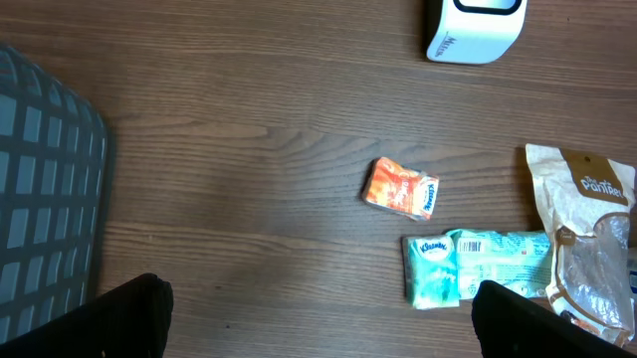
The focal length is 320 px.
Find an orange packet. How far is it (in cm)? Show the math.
Location: (401, 190)
Opposite edges: (370, 177), (434, 202)
Size in the image = √((434 - 370)² + (202 - 177)²) = 69 px
True size ≈ 7.5 cm
Distance = focal length × true size / size in the image = 320 × 7.5 / 69 = 34.8 cm
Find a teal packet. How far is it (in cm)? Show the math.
Location: (428, 252)
Opposite edges: (428, 237), (433, 307)
Size in the image = √((433 - 428)² + (307 - 237)²) = 70 px
True size ≈ 7.5 cm
Distance = focal length × true size / size in the image = 320 × 7.5 / 70 = 34.3 cm
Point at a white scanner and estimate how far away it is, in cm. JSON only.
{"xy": [474, 34], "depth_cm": 34.1}
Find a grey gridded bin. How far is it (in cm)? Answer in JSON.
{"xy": [54, 135], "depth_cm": 24.2}
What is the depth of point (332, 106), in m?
0.382
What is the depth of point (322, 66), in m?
0.386
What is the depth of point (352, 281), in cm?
36.7
